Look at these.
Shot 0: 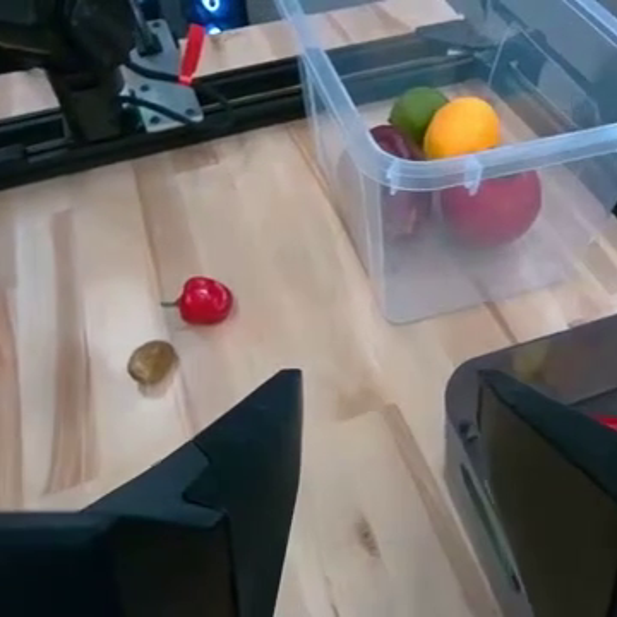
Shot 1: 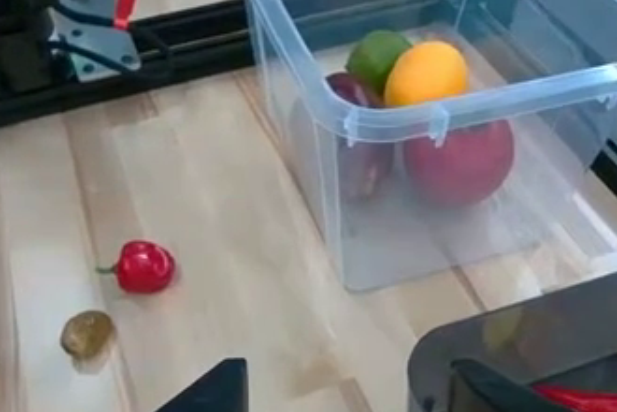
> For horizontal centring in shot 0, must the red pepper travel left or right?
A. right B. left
A
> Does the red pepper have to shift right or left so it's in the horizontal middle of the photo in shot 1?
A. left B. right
B
